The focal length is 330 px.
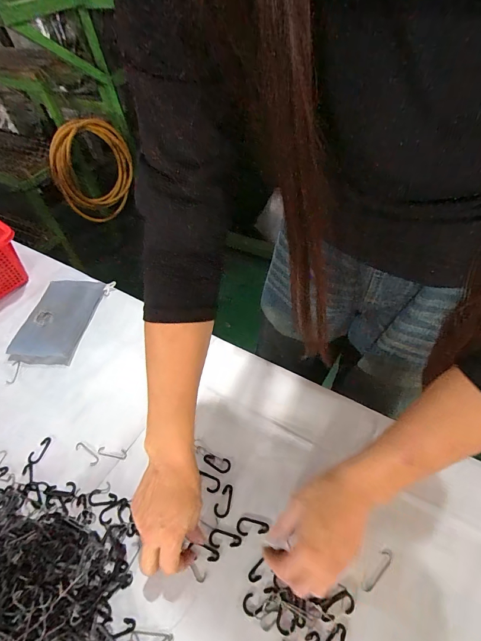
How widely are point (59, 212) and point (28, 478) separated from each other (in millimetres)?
1367

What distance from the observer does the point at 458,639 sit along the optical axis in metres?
0.311

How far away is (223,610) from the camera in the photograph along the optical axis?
0.341 m

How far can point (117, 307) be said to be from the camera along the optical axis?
625mm

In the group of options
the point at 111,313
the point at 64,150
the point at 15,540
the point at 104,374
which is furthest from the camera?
the point at 64,150

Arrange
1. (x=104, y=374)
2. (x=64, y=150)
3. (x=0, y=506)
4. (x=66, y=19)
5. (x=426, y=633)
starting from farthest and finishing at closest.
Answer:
1. (x=66, y=19)
2. (x=64, y=150)
3. (x=104, y=374)
4. (x=0, y=506)
5. (x=426, y=633)

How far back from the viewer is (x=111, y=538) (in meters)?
0.386

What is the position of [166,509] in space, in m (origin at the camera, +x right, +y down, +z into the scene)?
(-0.072, 0.184, 0.323)

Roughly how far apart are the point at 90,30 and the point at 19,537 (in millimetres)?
1557

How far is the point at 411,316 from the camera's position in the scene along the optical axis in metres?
0.406

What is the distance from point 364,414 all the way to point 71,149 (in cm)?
143.4

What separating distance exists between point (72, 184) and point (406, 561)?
1.538 metres

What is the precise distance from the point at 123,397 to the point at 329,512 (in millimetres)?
338

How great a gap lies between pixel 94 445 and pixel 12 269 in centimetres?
40.1

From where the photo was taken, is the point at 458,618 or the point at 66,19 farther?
the point at 66,19

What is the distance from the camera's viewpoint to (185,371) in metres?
0.331

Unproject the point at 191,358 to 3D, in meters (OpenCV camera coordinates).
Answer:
(-0.050, 0.038, 0.334)

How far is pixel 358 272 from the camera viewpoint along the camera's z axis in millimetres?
395

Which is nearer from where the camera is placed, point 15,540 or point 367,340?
point 15,540

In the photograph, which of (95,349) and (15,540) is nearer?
(15,540)

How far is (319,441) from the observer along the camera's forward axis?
435 mm

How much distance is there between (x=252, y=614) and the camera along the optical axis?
335 mm

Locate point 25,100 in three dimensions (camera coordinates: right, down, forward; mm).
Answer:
(-1247, -1274, 1926)
